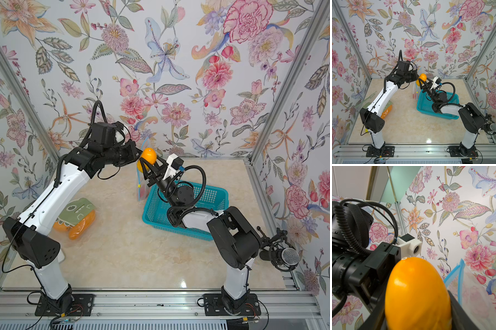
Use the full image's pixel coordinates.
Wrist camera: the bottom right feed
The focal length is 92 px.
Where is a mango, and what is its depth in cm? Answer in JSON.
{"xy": [418, 293], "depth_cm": 6.5}
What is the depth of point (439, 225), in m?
0.524
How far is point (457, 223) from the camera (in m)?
0.444
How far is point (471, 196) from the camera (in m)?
0.390
